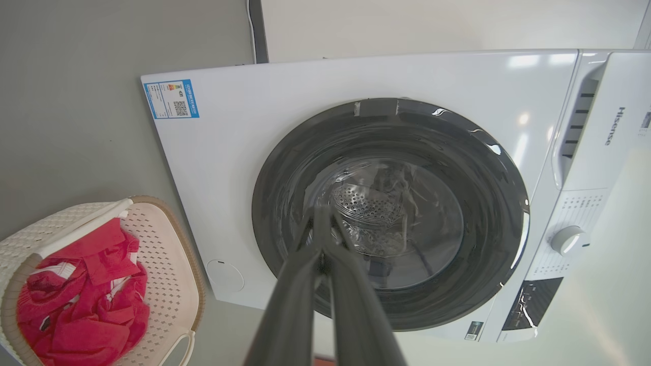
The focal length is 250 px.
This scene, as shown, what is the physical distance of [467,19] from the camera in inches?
23.72

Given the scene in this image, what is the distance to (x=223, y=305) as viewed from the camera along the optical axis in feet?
2.495

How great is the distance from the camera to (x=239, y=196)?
0.532 m

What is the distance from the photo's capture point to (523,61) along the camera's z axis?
34.0cm

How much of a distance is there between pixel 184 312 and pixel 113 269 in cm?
14.7

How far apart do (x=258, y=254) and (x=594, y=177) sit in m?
0.650

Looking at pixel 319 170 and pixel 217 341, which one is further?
pixel 217 341

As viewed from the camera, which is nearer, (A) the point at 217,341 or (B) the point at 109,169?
(B) the point at 109,169

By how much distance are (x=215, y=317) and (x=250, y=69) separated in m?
0.677

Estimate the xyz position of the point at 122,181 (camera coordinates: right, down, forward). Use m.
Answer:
(-0.380, -0.026, 0.459)

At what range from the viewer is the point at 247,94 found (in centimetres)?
43.6

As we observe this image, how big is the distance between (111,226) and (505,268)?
0.660m

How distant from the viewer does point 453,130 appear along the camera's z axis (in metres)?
0.376

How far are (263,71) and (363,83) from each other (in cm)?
16.9

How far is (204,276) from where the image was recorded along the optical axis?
67.5 cm

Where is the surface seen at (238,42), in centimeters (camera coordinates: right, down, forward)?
(-27.5, -48.2, 77.8)

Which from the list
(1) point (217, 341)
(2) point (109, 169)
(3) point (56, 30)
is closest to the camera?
(3) point (56, 30)

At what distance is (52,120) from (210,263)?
0.429m

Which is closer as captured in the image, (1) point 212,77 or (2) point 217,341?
(1) point 212,77

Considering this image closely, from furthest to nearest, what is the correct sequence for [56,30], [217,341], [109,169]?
[217,341] > [109,169] > [56,30]

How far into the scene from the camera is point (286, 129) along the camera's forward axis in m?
0.449

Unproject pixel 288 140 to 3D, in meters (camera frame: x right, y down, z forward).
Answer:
(-0.064, -0.095, 0.433)

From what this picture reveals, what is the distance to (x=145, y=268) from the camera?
46.4 centimetres
